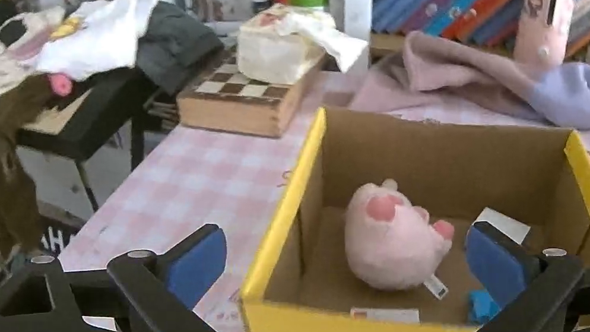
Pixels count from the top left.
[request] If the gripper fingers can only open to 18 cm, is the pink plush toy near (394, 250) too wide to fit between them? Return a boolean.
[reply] False
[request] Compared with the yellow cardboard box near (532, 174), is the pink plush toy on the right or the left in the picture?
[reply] left
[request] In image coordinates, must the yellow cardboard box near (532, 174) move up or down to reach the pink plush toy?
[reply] down
